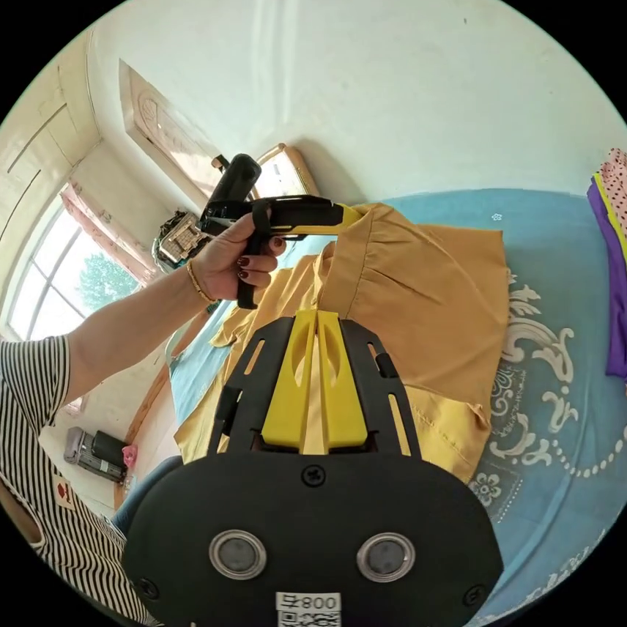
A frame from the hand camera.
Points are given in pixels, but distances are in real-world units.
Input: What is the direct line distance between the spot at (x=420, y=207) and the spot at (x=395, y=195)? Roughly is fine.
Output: roughly 13 centimeters
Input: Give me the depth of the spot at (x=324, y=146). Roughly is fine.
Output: roughly 50 centimeters
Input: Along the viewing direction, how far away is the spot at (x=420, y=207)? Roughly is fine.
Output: roughly 41 centimeters
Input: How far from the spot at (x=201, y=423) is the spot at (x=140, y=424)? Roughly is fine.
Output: roughly 295 centimeters
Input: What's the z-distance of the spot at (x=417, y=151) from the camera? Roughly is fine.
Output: roughly 36 centimeters
